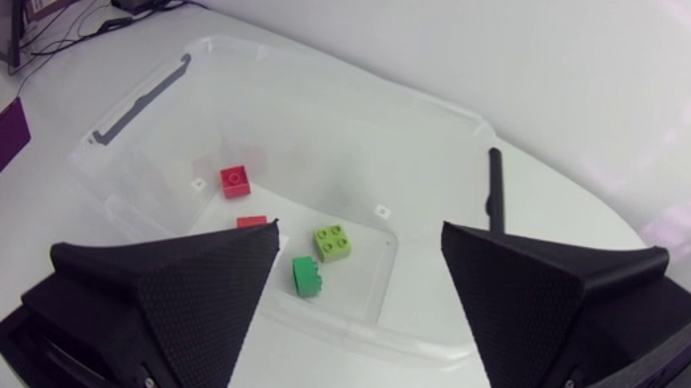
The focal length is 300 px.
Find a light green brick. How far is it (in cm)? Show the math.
Position in the image: (336, 241)
Edges: (325, 226), (339, 258)
Size in pixels = sqrt((339 - 325)^2 + (258 - 226)^2) = 35 px
True size ≈ 3.7 cm
Distance from the camera = focal length * true size / size in pixels = 300 * 3.7 / 35 = 31.7 cm
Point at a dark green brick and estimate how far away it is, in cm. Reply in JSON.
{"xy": [306, 277], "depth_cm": 25.9}
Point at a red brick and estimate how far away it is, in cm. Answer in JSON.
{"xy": [234, 178], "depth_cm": 33.9}
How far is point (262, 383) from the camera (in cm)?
20.7
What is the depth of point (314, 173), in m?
0.321
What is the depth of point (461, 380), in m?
0.236
